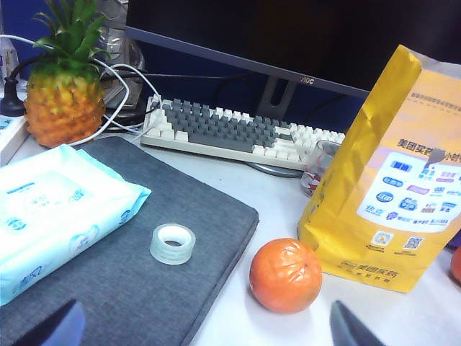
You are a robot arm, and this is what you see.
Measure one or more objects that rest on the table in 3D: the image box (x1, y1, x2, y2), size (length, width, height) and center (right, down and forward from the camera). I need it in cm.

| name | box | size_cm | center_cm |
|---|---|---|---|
| orange persimmon fruit | [249, 238, 322, 314] | [7.1, 5.1, 7.4] | [5.3, 11.8, 34.9] |

